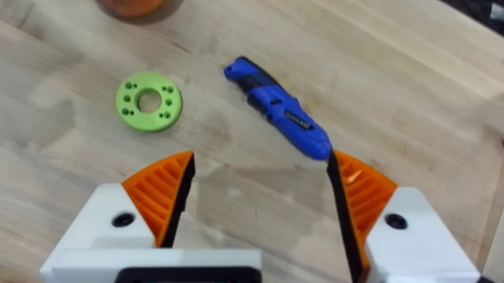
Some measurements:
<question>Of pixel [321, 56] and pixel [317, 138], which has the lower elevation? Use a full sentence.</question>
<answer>The one that's lower is pixel [321, 56].</answer>
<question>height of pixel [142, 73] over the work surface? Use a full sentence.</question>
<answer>Measured up from the work surface, pixel [142, 73] is at 2 cm.</answer>
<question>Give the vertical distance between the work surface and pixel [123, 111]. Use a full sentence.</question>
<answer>Measured up from the work surface, pixel [123, 111] is at 2 cm.</answer>
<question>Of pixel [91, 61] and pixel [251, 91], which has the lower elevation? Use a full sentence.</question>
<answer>Of pixel [91, 61] and pixel [251, 91], pixel [91, 61] is lower.</answer>
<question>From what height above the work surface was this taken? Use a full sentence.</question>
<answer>The camera is 44 cm above the work surface.</answer>
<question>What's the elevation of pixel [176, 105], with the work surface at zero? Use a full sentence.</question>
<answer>Pixel [176, 105] is 2 cm above the work surface.</answer>
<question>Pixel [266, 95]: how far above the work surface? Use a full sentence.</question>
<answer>Measured up from the work surface, pixel [266, 95] is at 4 cm.</answer>
